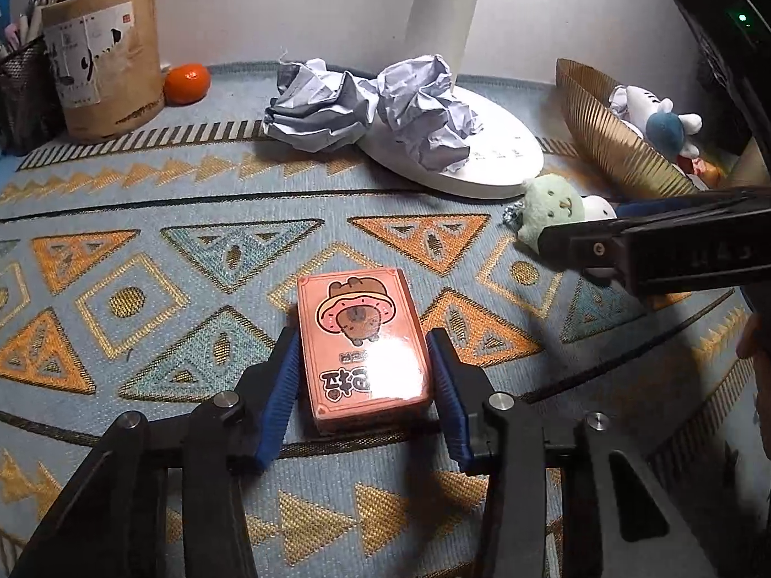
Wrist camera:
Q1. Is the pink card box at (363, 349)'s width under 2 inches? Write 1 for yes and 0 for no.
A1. 1

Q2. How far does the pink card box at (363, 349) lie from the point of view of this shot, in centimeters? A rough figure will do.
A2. About 11 centimeters

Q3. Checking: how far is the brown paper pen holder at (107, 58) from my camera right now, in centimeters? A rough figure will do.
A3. About 16 centimeters

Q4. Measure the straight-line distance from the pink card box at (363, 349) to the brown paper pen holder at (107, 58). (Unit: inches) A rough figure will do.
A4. About 10 inches

